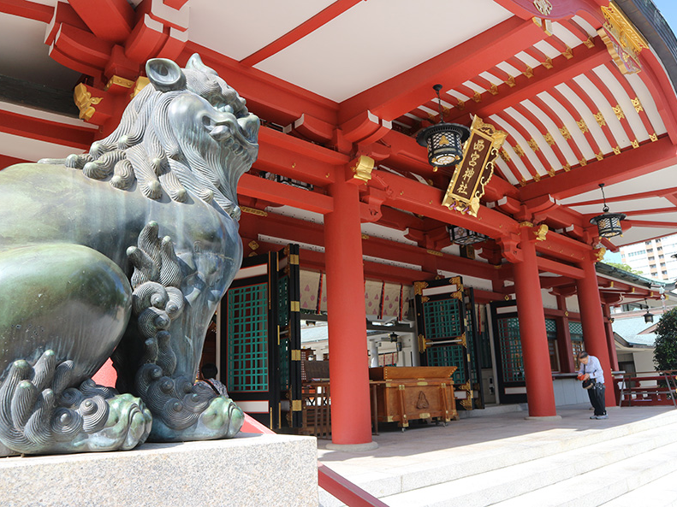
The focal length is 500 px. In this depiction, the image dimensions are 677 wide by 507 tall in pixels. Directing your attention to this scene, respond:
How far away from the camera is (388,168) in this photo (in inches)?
272

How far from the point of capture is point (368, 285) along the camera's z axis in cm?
884

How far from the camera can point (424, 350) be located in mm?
9337

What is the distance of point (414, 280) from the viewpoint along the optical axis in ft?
31.1

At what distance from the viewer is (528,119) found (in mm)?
6903

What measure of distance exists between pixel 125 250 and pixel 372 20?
150 inches

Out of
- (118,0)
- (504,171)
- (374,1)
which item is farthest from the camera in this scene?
(504,171)

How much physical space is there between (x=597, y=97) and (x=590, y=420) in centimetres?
480

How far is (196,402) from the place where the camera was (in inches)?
40.8

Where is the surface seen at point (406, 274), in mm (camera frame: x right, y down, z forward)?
(1276, 384, 9314)

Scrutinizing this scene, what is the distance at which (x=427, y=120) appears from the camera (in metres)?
6.46

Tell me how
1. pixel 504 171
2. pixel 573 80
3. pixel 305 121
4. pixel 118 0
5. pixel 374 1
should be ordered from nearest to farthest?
pixel 118 0 → pixel 374 1 → pixel 305 121 → pixel 573 80 → pixel 504 171

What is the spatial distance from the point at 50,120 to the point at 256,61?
1.84 meters

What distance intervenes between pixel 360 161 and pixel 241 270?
2.39 m

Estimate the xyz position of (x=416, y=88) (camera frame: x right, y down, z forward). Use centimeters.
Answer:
(74, -158, 476)

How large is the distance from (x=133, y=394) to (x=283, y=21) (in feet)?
12.1

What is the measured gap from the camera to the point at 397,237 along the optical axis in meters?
9.22

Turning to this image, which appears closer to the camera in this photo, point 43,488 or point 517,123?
point 43,488

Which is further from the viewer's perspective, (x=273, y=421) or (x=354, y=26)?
(x=273, y=421)

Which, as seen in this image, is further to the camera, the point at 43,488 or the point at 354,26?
the point at 354,26

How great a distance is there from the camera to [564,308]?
43.4ft

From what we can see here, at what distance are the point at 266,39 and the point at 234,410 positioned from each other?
12.5 feet

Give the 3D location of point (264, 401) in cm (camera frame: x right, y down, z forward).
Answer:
(-90, 179, 600)
